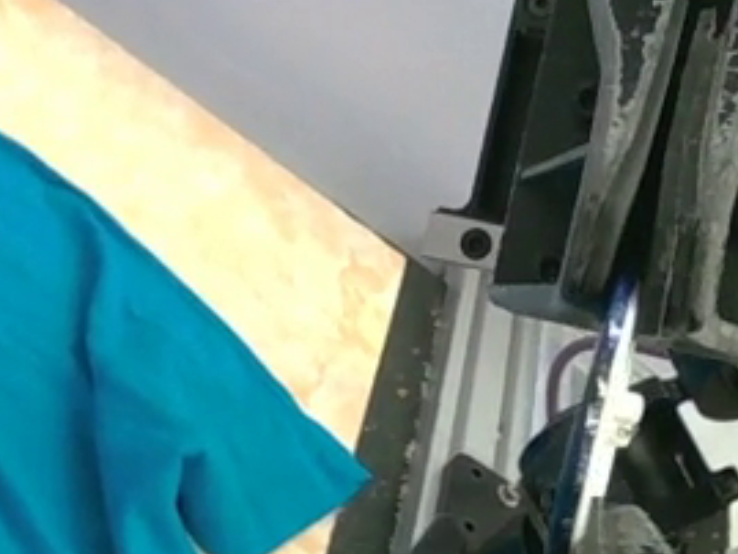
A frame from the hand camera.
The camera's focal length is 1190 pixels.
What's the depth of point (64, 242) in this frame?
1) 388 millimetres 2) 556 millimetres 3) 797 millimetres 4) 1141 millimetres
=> 2
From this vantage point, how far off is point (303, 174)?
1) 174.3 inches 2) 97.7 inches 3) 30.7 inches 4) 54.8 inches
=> 3
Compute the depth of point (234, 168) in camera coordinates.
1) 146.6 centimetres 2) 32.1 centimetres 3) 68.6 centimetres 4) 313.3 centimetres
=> 3
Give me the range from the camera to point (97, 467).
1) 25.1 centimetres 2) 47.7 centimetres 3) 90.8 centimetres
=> 2
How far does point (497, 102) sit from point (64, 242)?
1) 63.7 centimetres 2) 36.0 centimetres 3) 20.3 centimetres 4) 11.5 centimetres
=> 2
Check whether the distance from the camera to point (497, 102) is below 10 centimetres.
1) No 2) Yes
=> 1
